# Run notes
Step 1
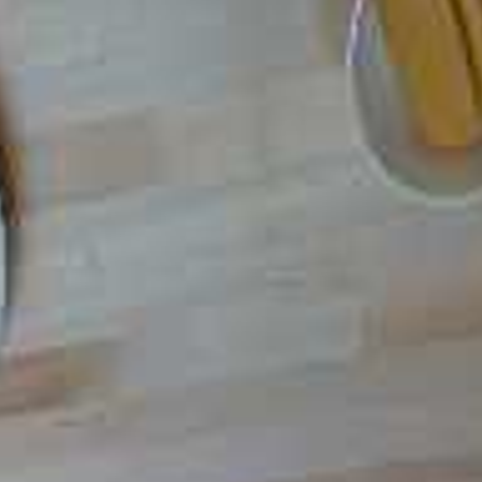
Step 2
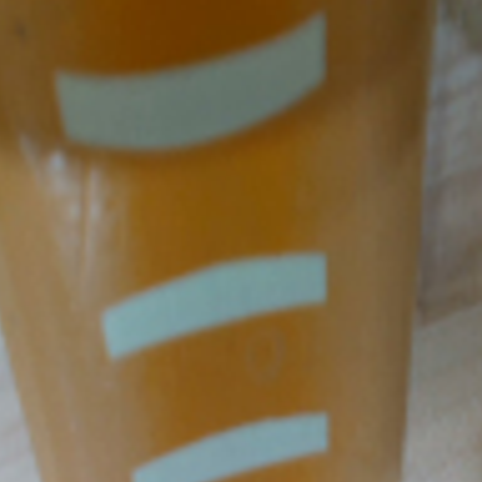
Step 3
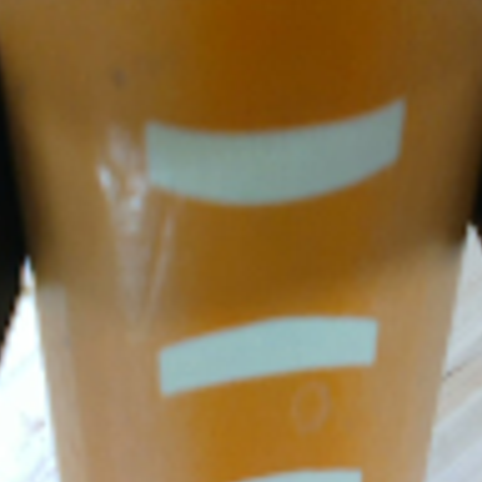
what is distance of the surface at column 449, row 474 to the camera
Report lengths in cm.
about 47.7 cm
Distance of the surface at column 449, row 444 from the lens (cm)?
about 46.7 cm
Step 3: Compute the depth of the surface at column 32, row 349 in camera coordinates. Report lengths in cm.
about 33.6 cm
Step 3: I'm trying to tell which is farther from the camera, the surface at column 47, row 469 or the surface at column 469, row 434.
the surface at column 469, row 434
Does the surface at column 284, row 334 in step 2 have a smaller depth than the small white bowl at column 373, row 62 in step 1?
yes
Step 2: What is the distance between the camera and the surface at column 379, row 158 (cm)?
about 6.1 cm
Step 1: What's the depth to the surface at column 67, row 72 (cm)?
about 33.0 cm
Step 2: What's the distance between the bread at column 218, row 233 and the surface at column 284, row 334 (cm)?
about 1.2 cm
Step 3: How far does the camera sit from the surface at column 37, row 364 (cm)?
about 34.0 cm
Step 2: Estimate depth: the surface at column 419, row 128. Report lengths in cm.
about 6.6 cm
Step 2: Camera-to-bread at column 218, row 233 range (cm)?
about 5.9 cm
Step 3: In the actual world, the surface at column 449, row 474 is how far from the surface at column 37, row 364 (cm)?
about 31.2 cm
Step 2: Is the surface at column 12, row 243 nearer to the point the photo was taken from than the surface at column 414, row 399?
yes
